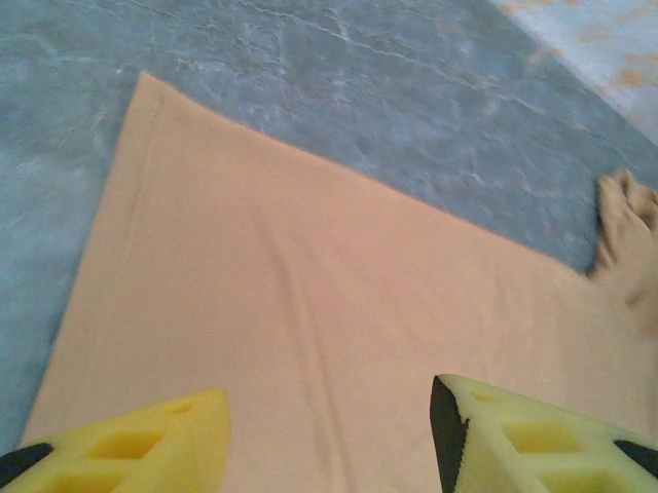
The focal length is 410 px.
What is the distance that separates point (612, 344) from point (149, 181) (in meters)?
0.430

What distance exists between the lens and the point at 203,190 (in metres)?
0.211

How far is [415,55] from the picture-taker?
28.2 cm

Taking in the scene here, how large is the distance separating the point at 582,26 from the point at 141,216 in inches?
14.63

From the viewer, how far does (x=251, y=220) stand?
0.223 m

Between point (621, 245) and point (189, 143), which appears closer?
point (189, 143)

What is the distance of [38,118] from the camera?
7.04 inches

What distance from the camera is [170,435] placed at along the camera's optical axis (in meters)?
0.066

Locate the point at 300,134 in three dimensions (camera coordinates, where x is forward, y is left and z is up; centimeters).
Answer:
(23.9, 1.4, 6.7)

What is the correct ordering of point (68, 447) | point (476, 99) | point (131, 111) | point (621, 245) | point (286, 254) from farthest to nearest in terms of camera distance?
1. point (621, 245)
2. point (476, 99)
3. point (286, 254)
4. point (131, 111)
5. point (68, 447)

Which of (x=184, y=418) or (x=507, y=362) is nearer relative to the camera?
(x=184, y=418)

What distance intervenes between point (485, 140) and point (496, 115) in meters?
0.025

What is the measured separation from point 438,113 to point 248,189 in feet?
0.511

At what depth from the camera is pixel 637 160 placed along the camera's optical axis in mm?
420

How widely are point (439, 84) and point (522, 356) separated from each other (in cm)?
22.3

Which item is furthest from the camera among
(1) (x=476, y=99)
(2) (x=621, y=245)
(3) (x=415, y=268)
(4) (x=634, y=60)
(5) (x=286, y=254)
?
(2) (x=621, y=245)

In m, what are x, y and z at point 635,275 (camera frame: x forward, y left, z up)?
(0.410, -0.320, -0.029)

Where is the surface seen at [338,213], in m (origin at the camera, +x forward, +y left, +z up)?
(0.249, -0.009, 0.021)

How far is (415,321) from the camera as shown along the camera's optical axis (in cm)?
27.5

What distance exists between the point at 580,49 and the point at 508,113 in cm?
10.4

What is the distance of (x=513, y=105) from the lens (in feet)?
1.082

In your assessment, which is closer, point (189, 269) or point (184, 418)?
point (184, 418)

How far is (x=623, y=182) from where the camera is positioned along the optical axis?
0.406 meters
